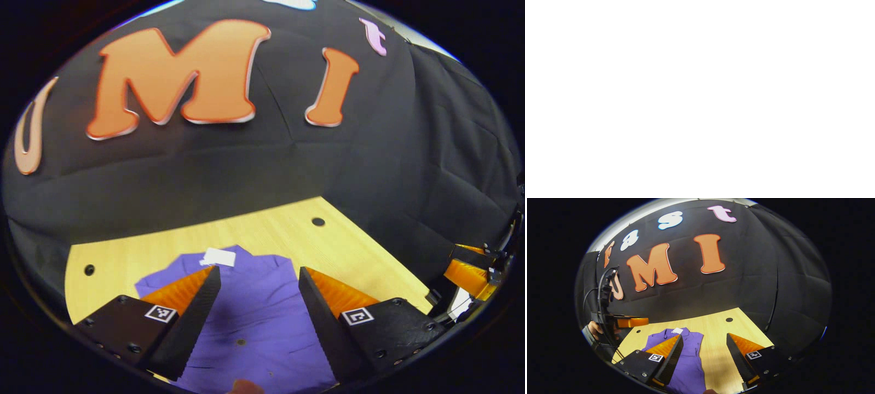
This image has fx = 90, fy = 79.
Tell me if the black cloth wall located at (744, 287) is nearer to the camera than 40 centimetres. Write 1 for yes and 0 for no.
0
which of the spot at pixel (651, 258) and the spot at pixel (756, 314) does the camera see from farther away
the spot at pixel (756, 314)
Say the depth of the spot at pixel (751, 309). Use centimeters. Round it. Don't use digits.
seventy centimetres
Need to know if the spot at pixel (688, 320) is further from the camera than the spot at pixel (656, 257). Write 1 for yes and 0 for no.
1
How far does the spot at pixel (645, 250) lie from the point of view of this shot, in centimeters? Round it. Don't use digits.
forty centimetres
distance from camera to the spot at pixel (725, 345), in centimeters? Round it. Don't use digits.
thirty-eight centimetres
Please compute the straight-line distance between the spot at pixel (656, 257) and the black cloth wall located at (744, 287). Use centimeters. Round it. Don't use digits.
sixty-seven centimetres
Q: distance between the spot at pixel (645, 250) and the spot at pixel (756, 314), in centimeters? Round it. Don't use digits.
one hundred nine centimetres
